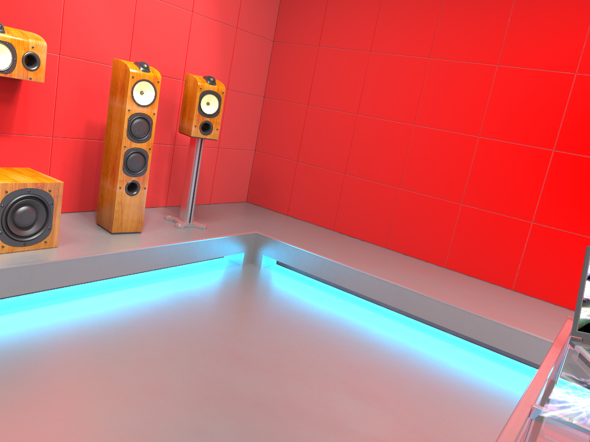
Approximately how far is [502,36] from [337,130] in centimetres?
142

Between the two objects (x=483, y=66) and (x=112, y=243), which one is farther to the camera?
(x=483, y=66)

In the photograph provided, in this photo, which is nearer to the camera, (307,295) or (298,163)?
(307,295)

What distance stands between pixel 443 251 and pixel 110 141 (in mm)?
2476

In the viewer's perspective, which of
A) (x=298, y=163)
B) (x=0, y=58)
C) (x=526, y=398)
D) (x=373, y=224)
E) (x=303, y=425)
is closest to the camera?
(x=526, y=398)

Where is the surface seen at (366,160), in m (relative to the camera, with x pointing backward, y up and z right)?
(-4.18, 0.50, 0.58)

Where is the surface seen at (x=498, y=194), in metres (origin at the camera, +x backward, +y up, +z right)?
(-3.61, 0.19, 1.43)

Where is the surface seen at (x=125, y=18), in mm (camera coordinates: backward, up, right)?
(-3376, 1342, -1117)

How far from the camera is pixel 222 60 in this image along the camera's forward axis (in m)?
4.17

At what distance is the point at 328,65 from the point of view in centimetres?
432

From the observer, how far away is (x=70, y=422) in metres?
1.79

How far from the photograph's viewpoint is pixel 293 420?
80.2 inches

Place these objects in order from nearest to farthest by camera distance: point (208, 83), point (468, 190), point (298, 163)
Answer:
point (208, 83) < point (468, 190) < point (298, 163)

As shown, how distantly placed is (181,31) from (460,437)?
3.21m

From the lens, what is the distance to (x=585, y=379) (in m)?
1.25

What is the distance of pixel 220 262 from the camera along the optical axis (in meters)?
3.81

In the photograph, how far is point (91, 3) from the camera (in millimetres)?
3163

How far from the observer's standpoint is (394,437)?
6.75 ft

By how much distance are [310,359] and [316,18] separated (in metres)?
3.01

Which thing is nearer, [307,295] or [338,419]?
[338,419]

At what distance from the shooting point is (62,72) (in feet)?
10.3

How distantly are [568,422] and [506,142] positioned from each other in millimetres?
2846

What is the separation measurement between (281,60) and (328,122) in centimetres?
76
